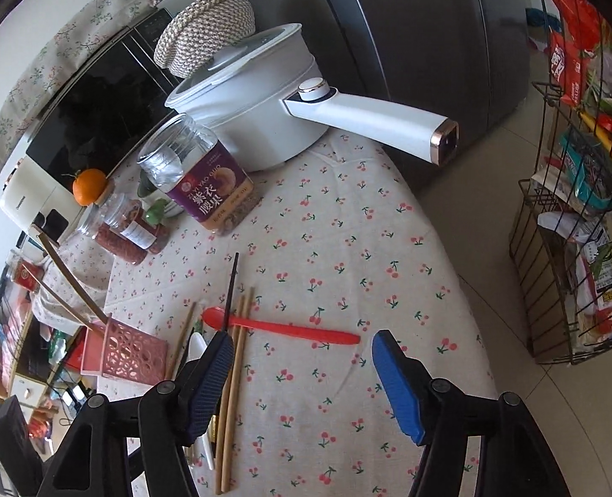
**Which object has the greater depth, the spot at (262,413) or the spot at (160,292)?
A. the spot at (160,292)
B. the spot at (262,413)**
A

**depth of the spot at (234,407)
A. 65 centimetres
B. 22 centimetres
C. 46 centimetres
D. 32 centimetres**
B

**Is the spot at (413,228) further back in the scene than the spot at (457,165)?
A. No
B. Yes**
A

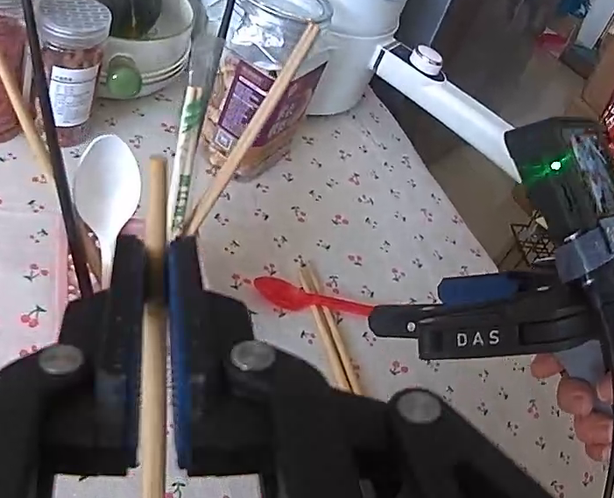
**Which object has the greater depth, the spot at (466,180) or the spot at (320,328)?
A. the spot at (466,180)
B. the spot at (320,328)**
A

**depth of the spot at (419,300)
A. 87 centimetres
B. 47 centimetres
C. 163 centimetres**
B

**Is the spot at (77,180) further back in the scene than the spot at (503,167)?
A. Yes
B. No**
B

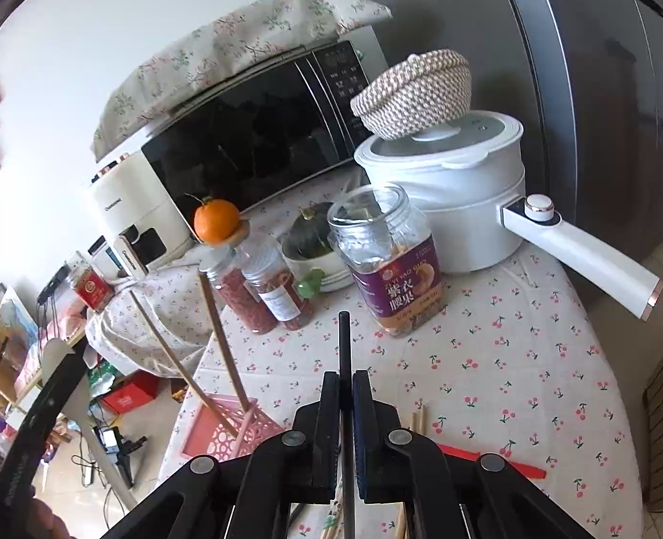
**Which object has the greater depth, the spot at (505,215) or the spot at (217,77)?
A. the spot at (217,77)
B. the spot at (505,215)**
A

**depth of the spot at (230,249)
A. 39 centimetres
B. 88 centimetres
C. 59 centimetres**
A

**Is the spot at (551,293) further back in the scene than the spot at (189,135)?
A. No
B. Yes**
A

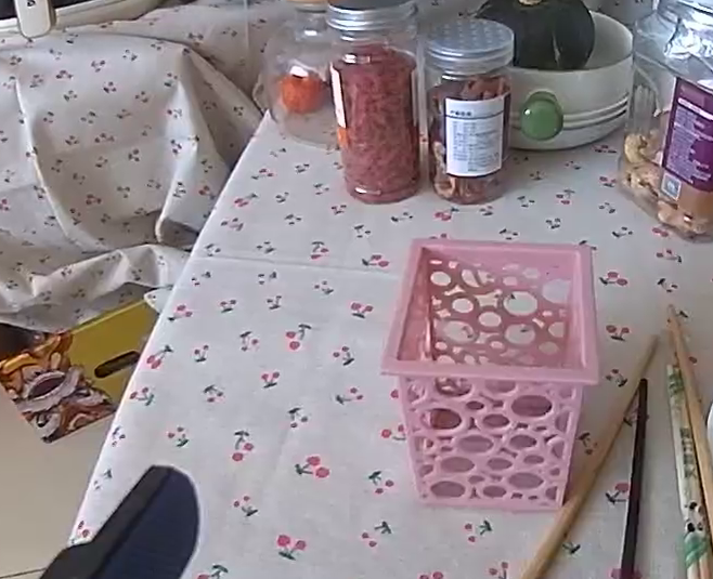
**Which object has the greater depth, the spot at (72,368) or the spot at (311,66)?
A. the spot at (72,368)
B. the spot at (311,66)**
A

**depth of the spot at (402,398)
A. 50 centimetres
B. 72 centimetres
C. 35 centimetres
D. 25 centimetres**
D

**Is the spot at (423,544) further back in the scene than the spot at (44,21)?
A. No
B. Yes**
A

